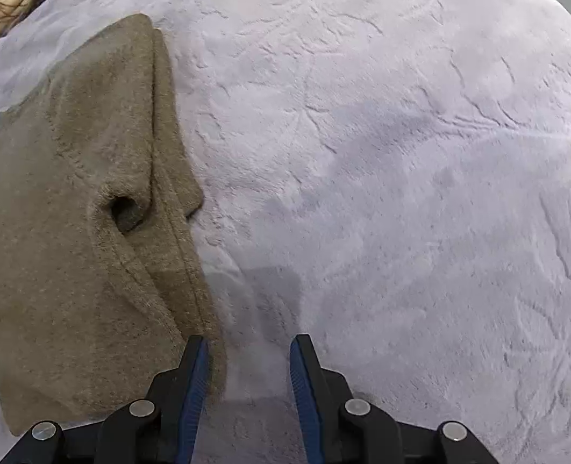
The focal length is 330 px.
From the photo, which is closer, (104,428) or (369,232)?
(104,428)

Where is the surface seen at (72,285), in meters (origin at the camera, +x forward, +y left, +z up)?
(0.146, 0.111, -0.027)

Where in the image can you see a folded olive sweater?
[66, 241]

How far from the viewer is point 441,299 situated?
11.4 centimetres

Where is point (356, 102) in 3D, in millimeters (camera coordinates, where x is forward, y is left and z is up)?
(141, -33, 59)

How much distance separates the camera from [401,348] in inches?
4.51

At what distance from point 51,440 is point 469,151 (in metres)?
0.17

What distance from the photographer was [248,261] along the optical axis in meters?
0.14

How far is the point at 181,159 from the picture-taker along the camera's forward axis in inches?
6.05

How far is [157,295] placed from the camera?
0.13m

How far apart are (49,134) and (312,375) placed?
21.8cm

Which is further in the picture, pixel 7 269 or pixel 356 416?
pixel 7 269

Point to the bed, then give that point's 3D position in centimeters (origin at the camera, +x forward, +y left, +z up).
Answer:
[418, 164], at (12.6, -5.5, 2.8)

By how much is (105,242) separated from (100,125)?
0.248 ft

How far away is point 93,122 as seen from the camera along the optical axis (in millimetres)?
163

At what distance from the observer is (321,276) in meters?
0.13

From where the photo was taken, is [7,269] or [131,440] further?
[7,269]

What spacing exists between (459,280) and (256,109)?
11.9 centimetres

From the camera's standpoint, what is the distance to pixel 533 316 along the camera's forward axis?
9.7cm
